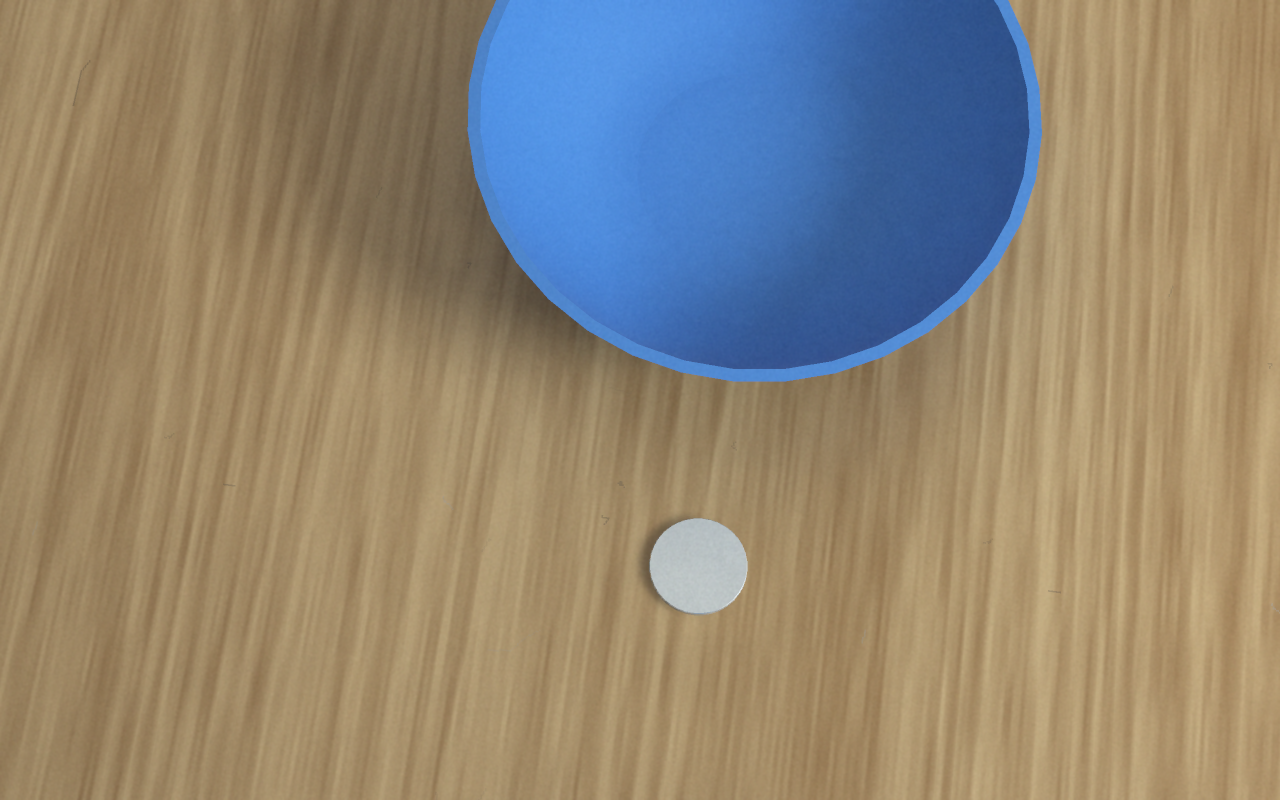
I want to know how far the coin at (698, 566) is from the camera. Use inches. 21.1 inches
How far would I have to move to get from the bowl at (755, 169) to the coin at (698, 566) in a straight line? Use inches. 4.1 inches
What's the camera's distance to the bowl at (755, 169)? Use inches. 22.3 inches
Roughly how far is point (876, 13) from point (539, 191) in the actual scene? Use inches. 3.9 inches
